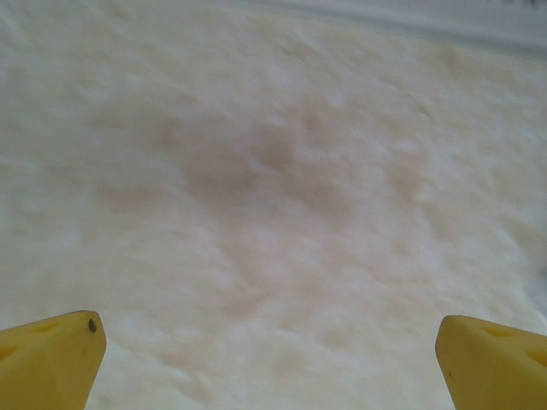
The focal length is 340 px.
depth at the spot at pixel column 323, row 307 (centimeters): 28.9
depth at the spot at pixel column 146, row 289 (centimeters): 28.0
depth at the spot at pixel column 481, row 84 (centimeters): 40.6
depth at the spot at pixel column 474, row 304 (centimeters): 30.4
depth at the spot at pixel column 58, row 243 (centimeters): 28.6
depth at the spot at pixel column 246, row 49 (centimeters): 38.7
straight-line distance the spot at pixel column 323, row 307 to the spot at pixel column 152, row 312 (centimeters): 14.3
